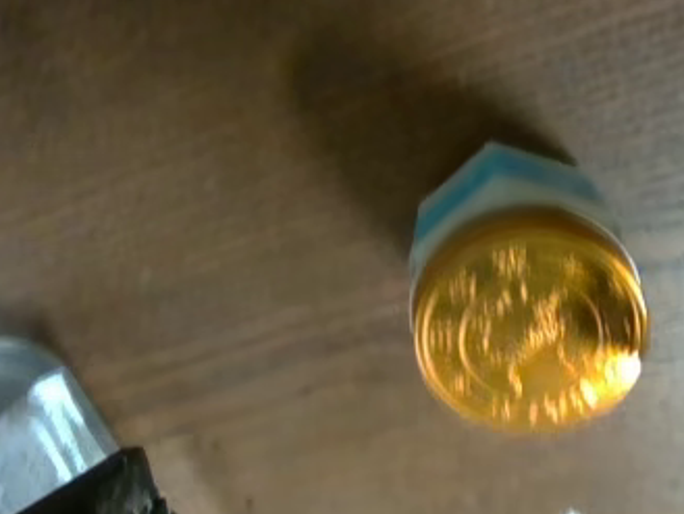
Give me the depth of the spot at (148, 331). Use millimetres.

182 millimetres.

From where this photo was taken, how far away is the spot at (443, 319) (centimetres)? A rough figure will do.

11 centimetres.

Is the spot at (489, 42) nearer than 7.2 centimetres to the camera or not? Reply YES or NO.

NO.

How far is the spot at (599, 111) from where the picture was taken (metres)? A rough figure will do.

0.14 metres.

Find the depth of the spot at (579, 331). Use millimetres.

108 millimetres.

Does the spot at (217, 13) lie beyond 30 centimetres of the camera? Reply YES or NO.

NO.

